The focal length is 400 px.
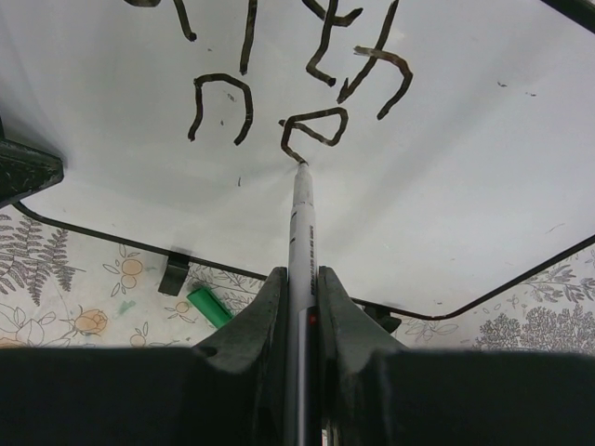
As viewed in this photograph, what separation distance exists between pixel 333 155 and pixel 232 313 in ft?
0.511

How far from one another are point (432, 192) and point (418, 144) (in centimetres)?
3.3

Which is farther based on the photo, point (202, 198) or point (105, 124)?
point (202, 198)

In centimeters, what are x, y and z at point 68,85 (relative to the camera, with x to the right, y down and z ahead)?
(-9.0, -5.4, 15.9)

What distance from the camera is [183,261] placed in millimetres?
257

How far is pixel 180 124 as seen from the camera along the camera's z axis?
171 millimetres

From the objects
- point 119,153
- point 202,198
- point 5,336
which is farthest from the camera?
point 5,336

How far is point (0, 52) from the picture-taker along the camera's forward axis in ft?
0.489

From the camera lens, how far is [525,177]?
0.182m

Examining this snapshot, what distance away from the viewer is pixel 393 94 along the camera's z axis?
6.08 inches

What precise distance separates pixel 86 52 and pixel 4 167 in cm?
5.7

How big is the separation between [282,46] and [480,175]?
0.107 meters

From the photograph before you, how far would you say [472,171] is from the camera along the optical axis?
7.16 inches

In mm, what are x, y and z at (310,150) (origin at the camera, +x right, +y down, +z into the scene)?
(6, -32, 180)

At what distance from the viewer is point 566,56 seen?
0.138m

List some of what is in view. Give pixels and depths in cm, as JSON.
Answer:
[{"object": "marker", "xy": [303, 214], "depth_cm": 15.6}]

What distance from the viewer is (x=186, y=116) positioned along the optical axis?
16.8 cm

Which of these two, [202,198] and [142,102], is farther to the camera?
[202,198]
